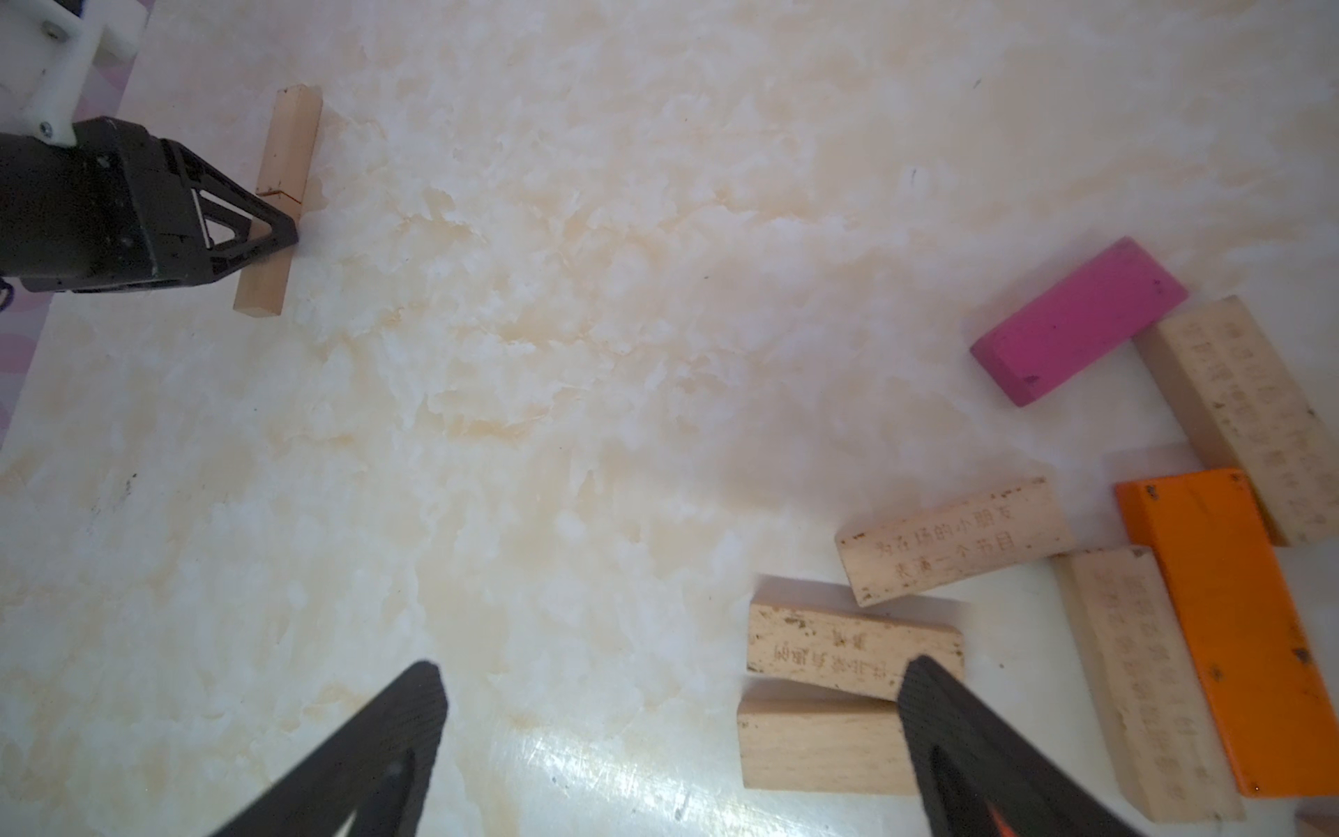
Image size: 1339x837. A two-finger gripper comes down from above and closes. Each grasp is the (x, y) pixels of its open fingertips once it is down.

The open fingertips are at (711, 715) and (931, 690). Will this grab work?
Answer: Yes

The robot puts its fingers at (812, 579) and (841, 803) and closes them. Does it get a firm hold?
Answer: Yes

